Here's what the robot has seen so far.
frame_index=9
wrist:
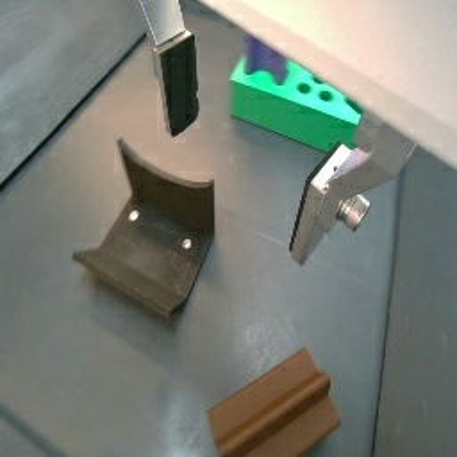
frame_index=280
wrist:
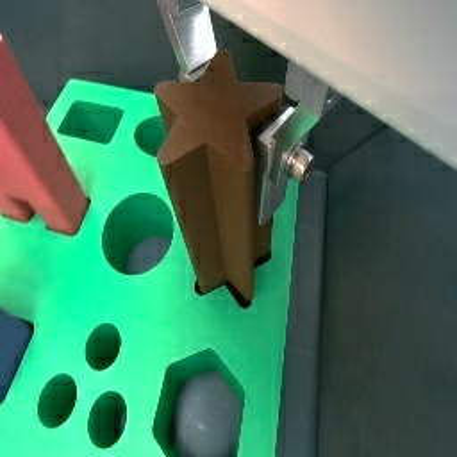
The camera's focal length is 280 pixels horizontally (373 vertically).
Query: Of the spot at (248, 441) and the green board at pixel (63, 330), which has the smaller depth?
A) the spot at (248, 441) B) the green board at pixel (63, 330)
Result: A
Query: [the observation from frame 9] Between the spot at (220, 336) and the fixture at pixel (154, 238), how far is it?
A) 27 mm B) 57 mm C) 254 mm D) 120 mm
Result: D
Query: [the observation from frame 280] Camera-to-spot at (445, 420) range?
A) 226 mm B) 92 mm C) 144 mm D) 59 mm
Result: C
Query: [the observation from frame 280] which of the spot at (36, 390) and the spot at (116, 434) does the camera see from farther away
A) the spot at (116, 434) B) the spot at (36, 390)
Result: A
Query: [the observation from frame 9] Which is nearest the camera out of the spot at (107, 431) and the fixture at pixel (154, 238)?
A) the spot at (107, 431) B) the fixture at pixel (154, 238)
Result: A
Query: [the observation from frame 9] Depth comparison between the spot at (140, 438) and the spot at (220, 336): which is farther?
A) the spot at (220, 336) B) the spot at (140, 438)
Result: A
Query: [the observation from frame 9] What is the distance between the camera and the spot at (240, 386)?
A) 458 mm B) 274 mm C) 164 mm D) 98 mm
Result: B
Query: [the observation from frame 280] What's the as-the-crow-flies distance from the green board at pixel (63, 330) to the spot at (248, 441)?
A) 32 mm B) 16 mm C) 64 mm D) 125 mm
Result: D
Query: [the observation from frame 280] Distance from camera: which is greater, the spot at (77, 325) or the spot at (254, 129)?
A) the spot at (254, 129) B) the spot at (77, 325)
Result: B
